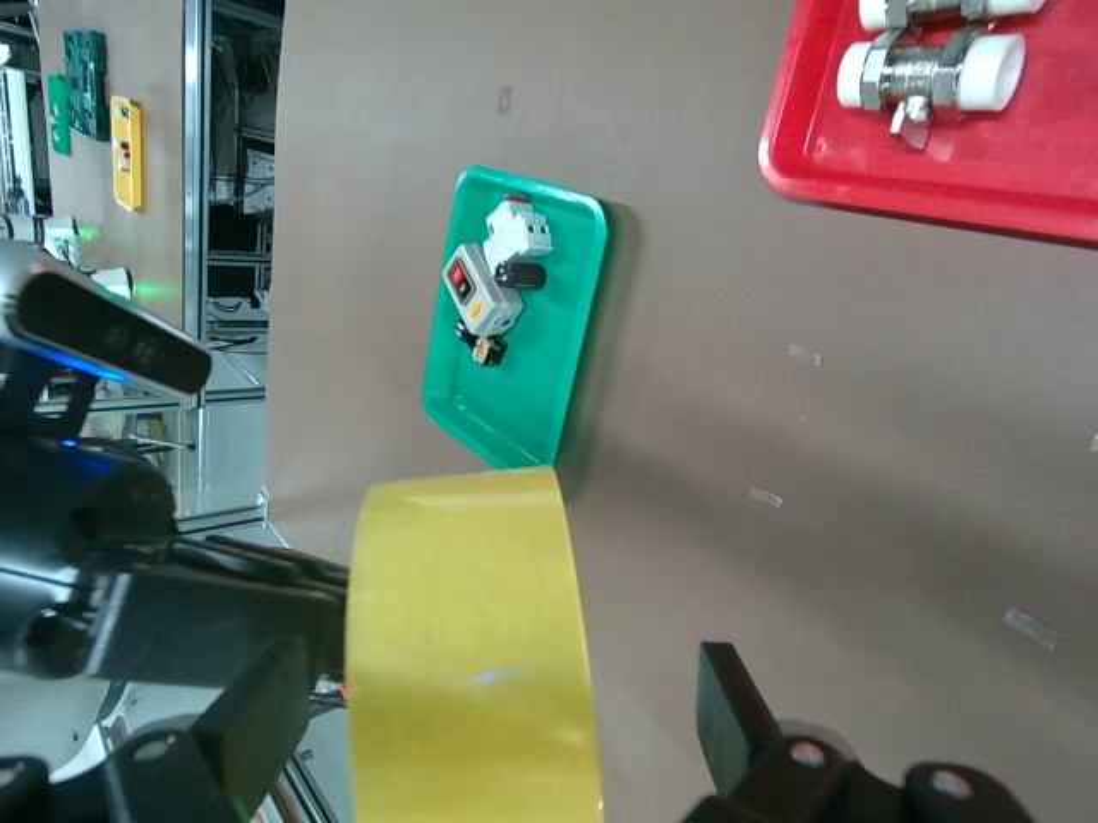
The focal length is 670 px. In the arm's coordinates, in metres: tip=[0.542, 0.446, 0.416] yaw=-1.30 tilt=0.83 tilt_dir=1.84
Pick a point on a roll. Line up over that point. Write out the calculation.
Roll: pixel (472, 643)
Going straight down, the gripper lands at: (509, 655)
Error right in the picture ≈ 0.016 m (measured in the arm's xy plane; from this camera angle, the point appears left of the landing spot)
Error up in the picture ≈ 0.016 m
Picture right, in the arm's axes = (cos(yaw), sin(yaw)) = (cos(-1.30), sin(-1.30)) = (0.267, -0.964)
Picture up, in the arm's axes = (-sin(yaw), cos(yaw)) = (0.964, 0.267)
Move = error right × picture right + error up × picture up = 0.016 × (0.267, -0.964) + 0.016 × (0.964, 0.267) = (0.020, -0.011) m
Goal = tip + move = (0.542, 0.446) + (0.020, -0.011) = (0.562, 0.435) m
Distance to move = √(0.020² + (-0.011)²) = 0.023 m
Lined up already (within 0.02 m)? 0.023 ≥ 0.02, so no
